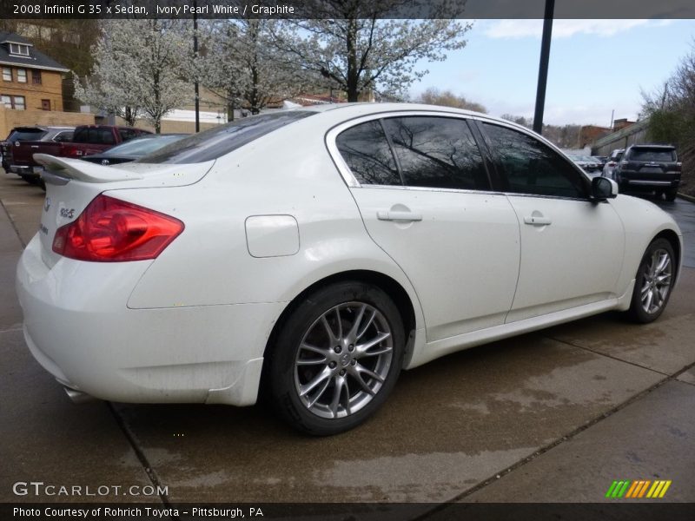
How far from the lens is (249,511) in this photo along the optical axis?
7.06 ft

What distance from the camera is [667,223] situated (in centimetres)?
439

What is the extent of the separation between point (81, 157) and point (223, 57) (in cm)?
747

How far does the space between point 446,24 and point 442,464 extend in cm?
1412

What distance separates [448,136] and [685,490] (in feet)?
6.82

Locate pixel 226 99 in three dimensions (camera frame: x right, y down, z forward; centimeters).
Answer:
(-442, -588, 2020)

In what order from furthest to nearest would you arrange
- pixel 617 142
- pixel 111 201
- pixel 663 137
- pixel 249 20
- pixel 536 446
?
1. pixel 617 142
2. pixel 663 137
3. pixel 249 20
4. pixel 536 446
5. pixel 111 201

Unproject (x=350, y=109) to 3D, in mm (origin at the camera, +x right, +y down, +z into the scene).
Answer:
(16, -799, 2934)

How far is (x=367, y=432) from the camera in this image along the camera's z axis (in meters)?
2.75

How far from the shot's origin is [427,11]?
1391 cm

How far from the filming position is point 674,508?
2.23m

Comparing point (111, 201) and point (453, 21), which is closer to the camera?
point (111, 201)

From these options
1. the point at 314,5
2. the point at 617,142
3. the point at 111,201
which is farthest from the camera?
the point at 617,142

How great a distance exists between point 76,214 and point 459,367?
244 centimetres

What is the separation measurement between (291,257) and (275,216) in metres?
0.19

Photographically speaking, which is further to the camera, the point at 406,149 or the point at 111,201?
the point at 406,149

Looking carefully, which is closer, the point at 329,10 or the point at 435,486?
the point at 435,486

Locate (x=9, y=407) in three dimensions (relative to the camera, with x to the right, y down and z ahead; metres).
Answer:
(-1.77, 0.77, 2.90)

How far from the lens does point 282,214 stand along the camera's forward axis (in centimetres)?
238

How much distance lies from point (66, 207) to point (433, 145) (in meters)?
1.89

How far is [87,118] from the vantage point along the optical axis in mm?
45750

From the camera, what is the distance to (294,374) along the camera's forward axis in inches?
97.5

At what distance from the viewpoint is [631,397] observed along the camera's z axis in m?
3.20
